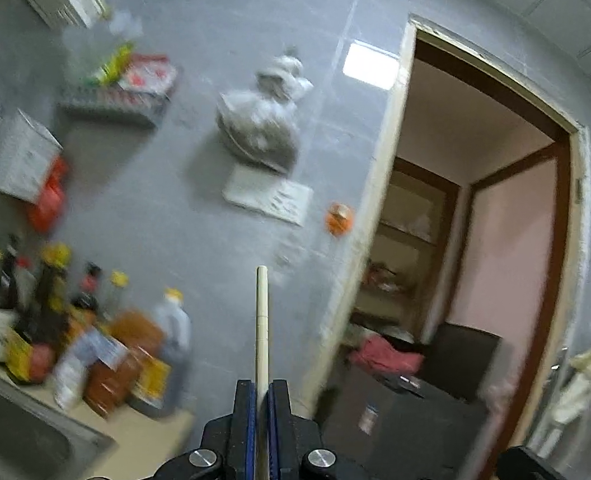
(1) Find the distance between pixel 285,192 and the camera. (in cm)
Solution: 73.1 centimetres
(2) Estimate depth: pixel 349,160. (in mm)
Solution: 764 millimetres
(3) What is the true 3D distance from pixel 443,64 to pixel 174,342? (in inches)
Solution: 44.8 inches
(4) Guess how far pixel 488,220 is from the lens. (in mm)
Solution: 1702 millimetres
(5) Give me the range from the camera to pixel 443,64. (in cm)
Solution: 96.8 centimetres
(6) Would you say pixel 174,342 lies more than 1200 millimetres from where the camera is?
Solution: no
